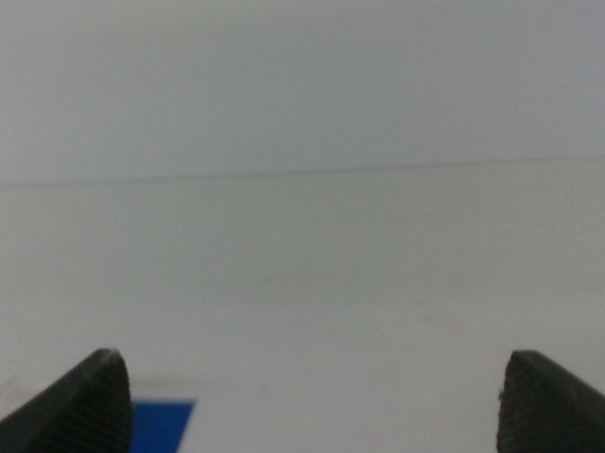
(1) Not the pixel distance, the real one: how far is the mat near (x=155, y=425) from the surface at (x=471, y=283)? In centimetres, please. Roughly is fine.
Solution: About 26 cm.
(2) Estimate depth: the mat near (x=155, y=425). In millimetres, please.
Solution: It's 402 mm away.
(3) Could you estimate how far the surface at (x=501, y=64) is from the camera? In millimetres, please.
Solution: 579 mm, roughly.
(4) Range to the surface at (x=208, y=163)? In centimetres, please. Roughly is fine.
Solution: Somewhere near 67 cm.
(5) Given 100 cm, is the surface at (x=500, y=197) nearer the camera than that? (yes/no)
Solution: yes
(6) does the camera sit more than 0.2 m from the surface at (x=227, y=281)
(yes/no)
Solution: yes
